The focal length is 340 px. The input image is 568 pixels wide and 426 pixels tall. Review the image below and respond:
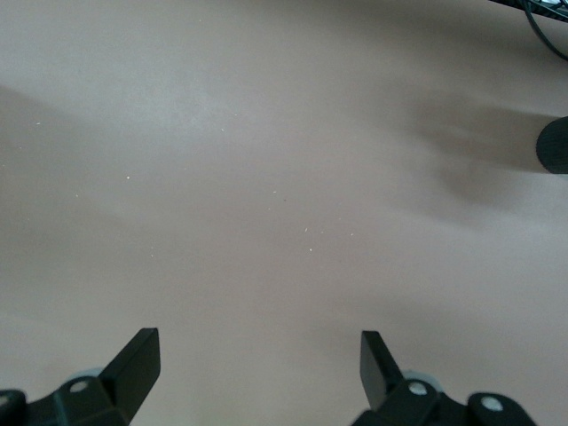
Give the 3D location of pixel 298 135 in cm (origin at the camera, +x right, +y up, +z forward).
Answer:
(2.1, 13.7, 59.7)

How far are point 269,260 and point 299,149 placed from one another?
204mm

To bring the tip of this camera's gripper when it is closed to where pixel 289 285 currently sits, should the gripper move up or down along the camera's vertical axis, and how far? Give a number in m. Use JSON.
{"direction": "down", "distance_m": 0.068}

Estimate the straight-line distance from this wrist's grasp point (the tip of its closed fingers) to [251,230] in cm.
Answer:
45.5

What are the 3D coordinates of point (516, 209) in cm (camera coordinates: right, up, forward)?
(39.9, 0.9, 59.1)

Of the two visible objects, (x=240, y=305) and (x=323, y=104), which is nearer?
(x=323, y=104)

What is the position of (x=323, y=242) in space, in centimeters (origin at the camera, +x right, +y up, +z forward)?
(6.6, -5.0, 61.1)

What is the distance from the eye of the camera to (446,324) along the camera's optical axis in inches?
24.21

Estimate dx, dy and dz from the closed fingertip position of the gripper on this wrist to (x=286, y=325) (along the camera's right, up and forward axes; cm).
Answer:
(1.1, -14.3, 46.4)

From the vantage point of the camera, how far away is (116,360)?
122 millimetres

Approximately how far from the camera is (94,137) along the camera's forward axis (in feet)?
2.01

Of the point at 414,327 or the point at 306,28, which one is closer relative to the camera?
the point at 306,28

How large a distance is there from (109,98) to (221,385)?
0.56m

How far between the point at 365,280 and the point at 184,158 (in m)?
0.39

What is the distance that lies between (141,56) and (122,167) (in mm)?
197

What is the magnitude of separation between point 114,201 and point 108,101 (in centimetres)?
17.9

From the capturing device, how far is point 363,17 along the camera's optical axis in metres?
0.57

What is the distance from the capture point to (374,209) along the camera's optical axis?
602mm

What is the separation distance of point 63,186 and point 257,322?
43.4 cm

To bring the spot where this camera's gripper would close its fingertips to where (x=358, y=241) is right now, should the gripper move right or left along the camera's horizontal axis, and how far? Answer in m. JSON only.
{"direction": "right", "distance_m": 0.138}

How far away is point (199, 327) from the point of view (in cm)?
63.6

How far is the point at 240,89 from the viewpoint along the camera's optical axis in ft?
1.95

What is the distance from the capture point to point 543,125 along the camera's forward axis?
0.58 metres

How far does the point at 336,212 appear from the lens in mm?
606
